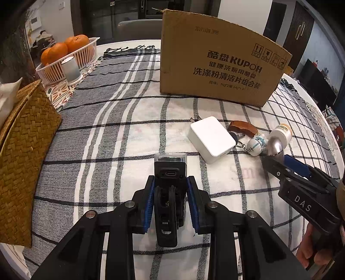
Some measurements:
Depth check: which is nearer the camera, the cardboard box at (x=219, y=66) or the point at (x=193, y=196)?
It looks like the point at (x=193, y=196) is nearer.

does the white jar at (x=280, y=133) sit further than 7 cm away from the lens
Yes

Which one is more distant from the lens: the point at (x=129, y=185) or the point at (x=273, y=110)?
The point at (x=273, y=110), by depth.

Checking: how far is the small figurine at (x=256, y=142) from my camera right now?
Roughly 16.0 cm from the viewpoint.

